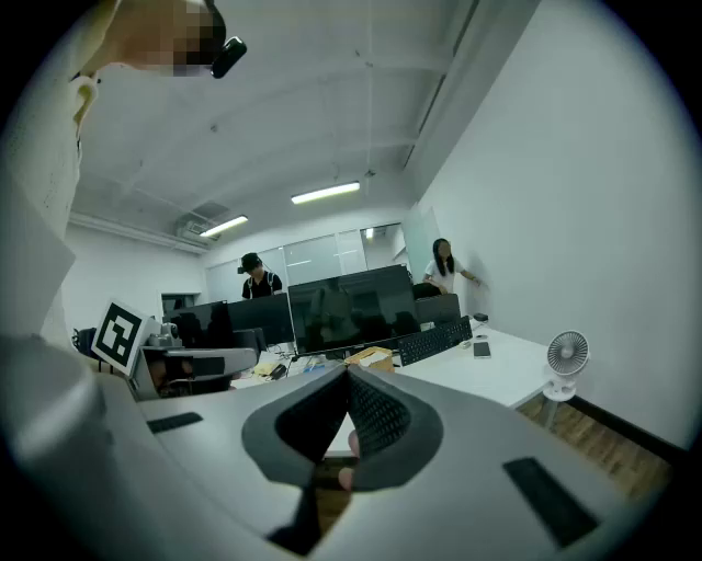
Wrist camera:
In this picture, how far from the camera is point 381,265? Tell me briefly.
3.39 meters.
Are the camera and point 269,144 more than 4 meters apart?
No
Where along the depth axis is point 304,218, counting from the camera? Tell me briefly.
About 3.23 meters.
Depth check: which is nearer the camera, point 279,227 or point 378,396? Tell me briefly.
Closer: point 378,396
